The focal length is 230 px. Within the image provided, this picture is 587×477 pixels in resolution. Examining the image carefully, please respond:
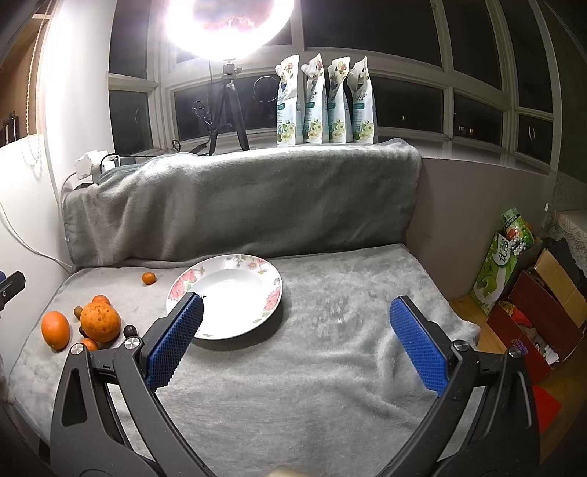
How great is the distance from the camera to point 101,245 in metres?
0.384

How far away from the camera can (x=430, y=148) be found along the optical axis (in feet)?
3.626

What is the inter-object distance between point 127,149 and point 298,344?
1050mm

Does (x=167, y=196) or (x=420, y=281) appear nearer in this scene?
(x=420, y=281)

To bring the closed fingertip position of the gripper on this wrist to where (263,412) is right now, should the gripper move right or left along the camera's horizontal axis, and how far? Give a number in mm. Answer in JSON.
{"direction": "left", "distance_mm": 33}

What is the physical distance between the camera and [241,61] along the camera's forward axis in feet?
2.706

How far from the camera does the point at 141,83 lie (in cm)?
67.6

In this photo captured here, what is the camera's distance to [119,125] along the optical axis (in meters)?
0.669

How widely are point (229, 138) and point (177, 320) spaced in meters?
1.106

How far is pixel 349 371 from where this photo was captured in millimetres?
211

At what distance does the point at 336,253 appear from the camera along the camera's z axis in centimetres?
42.5

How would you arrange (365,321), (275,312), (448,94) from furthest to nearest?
(448,94) → (275,312) → (365,321)

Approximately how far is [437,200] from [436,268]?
0.656 ft

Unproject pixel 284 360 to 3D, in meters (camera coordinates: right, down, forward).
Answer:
(-0.012, 0.151, 0.236)

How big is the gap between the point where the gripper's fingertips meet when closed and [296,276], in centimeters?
25.0

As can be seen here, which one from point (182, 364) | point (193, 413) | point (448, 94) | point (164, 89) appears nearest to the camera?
point (193, 413)

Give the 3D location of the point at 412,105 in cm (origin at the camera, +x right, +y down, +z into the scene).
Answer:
(65.6, -70.2, 99.3)

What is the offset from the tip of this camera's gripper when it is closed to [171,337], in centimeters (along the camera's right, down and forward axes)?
(-5.1, 0.6, -5.4)

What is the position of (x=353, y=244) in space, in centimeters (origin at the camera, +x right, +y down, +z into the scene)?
(11.4, 2.4, 43.0)

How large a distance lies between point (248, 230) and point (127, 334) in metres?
0.281

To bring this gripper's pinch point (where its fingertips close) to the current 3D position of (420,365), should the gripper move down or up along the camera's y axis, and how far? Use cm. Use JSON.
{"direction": "down", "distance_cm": 2.0}

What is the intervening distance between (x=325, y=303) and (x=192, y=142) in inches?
42.61

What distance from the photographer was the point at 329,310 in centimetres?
30.5

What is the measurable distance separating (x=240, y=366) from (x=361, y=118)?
0.556m

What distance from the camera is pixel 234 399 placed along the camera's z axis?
18.7 cm

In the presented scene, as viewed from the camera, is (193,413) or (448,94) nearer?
(193,413)

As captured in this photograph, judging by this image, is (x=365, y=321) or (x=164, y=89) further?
(x=164, y=89)
